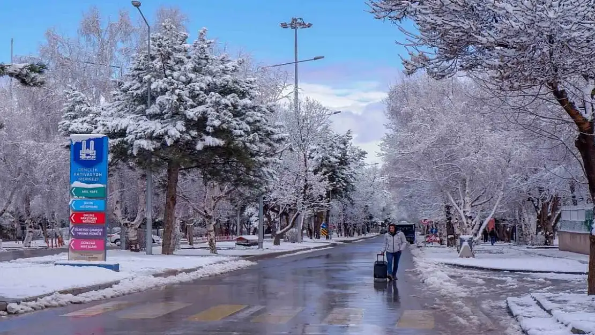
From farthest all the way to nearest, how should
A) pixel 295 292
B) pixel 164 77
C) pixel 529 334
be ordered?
1. pixel 164 77
2. pixel 295 292
3. pixel 529 334

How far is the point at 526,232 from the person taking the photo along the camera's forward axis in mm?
63719

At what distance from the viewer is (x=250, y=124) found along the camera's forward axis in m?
35.8

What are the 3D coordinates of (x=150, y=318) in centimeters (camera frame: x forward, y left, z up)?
(1334, 255, -263)

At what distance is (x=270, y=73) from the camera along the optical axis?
49.3 m

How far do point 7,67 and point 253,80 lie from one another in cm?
2294

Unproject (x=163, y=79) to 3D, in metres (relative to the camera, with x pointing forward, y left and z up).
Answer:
(34.00, 5.94, 3.90)

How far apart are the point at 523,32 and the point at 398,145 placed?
118ft

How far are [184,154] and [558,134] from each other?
17112mm

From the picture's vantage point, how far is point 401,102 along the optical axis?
53.8 metres

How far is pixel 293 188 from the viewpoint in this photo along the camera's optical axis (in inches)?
2125

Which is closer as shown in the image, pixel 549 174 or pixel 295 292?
pixel 295 292

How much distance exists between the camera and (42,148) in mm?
40094

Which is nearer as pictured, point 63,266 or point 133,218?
point 63,266

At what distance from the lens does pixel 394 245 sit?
23359 millimetres

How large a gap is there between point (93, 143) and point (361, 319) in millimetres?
13845

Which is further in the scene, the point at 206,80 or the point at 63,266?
the point at 206,80

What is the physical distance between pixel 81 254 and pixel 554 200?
36.1 metres

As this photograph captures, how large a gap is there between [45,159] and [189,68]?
8900mm

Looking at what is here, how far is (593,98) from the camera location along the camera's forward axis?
14711 mm

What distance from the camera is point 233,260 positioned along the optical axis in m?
34.2

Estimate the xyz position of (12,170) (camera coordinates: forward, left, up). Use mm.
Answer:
(47594, 17744, -167)

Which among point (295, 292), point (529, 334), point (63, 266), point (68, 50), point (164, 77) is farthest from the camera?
point (68, 50)
